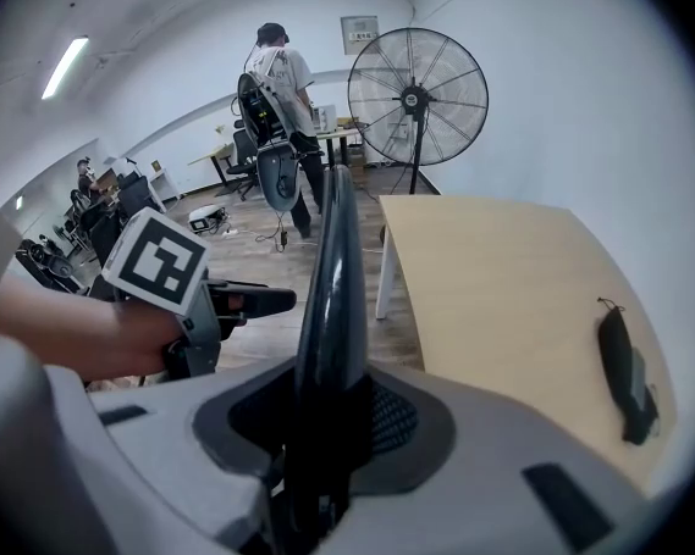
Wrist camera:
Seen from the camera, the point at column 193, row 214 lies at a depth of 71in.
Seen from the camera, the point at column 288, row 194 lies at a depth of 45in.
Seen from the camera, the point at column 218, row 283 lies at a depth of 6in.
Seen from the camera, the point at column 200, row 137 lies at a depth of 83in.
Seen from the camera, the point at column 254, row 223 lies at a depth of 76in.
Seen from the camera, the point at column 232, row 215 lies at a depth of 84in.
